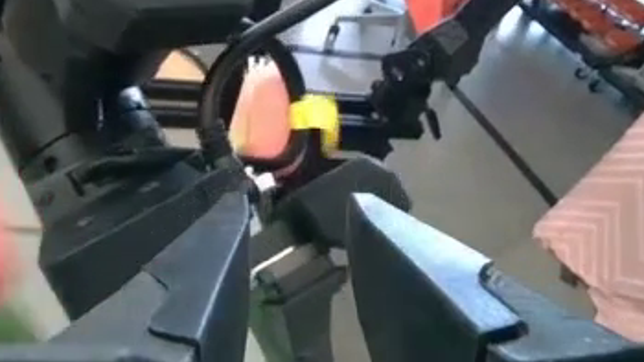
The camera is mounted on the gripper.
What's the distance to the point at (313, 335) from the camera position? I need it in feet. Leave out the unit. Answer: 0.7
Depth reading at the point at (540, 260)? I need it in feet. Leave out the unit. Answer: 7.2
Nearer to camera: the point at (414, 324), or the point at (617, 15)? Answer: point at (414, 324)
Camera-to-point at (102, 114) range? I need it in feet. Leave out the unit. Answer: 0.7
